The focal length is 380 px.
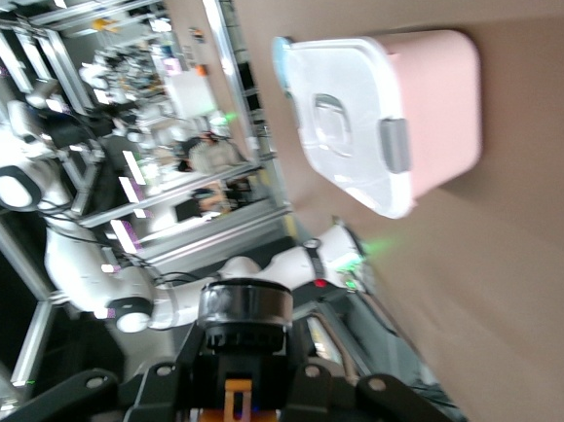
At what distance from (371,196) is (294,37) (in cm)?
63.1

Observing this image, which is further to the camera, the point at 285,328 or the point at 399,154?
the point at 399,154

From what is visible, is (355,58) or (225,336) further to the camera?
(355,58)

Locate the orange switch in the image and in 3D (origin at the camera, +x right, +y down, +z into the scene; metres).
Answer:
[239,387], at (-0.013, 0.055, 0.117)

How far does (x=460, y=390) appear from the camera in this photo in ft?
2.760

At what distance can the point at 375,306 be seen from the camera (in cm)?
117.7

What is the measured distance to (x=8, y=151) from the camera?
2.259ft

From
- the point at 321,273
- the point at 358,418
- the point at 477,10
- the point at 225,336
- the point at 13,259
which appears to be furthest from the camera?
the point at 13,259

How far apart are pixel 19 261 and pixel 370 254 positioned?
1437mm

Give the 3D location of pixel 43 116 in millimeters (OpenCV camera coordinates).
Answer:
(-413, -164, 636)

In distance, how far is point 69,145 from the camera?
640 mm

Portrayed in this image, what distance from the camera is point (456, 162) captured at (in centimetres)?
49.8

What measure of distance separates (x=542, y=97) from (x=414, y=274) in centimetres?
51.4

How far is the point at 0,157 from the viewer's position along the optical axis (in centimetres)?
69.1

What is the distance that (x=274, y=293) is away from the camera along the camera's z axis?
142 mm

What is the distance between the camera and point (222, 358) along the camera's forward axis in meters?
0.125

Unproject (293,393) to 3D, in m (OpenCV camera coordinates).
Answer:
(0.003, 0.051, 0.106)

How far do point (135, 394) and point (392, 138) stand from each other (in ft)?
1.283
